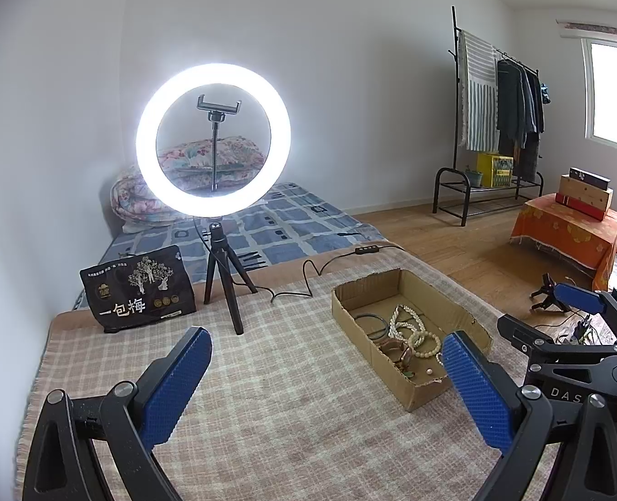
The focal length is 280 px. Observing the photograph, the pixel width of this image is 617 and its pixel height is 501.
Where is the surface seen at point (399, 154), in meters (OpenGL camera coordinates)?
(0.688, 0.740, -1.976)

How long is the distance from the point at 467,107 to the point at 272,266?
1820 mm

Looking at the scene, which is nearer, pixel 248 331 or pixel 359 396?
pixel 359 396

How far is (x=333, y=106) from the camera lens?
166.5 centimetres

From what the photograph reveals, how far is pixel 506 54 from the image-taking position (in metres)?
1.549

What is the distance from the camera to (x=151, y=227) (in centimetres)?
109.0

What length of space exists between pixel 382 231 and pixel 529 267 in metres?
0.949

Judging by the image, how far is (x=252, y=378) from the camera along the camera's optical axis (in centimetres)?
39.4

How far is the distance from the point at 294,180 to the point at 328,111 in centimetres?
51.4

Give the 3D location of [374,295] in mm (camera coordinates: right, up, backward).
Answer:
(132, -89, -544)

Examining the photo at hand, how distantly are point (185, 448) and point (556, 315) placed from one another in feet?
4.406

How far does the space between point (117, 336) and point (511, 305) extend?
4.458 feet

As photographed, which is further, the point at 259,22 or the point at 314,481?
the point at 259,22

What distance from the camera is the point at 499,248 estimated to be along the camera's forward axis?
1.443 meters

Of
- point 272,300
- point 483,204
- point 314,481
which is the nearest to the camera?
point 314,481

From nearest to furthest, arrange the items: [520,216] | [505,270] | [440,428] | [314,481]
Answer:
[314,481], [440,428], [505,270], [520,216]

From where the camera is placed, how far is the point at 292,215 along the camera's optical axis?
3.779 feet

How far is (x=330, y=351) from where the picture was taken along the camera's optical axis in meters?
0.441

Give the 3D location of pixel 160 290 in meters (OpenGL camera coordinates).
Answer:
(-0.301, -0.081, -0.509)

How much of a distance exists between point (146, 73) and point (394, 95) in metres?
1.666

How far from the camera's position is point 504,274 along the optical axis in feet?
3.868

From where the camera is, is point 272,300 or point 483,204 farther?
point 483,204

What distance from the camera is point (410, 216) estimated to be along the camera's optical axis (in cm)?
196.5
